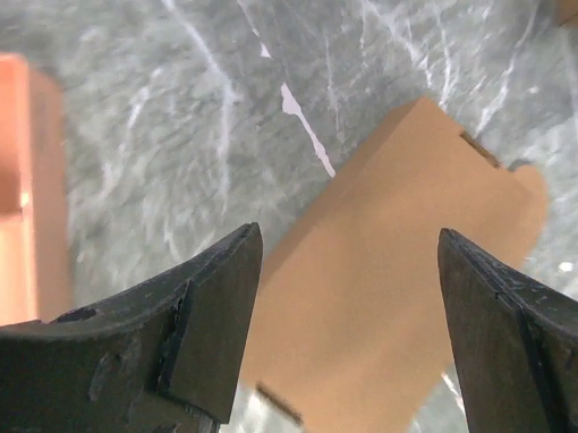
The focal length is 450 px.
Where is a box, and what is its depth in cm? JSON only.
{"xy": [399, 246], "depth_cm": 24.2}
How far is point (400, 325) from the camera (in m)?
0.239
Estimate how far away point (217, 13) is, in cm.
28.5
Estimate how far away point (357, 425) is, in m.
0.231
